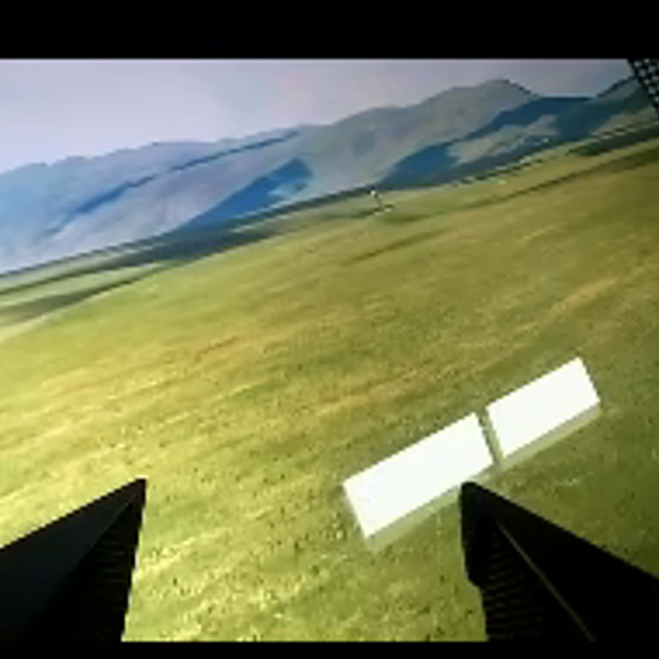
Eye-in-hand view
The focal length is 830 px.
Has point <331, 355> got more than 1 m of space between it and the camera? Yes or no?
no
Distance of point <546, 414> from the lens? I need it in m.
About 0.591 m from the camera.
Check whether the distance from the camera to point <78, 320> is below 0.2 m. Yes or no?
no
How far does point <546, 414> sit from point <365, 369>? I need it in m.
It's about 0.136 m.
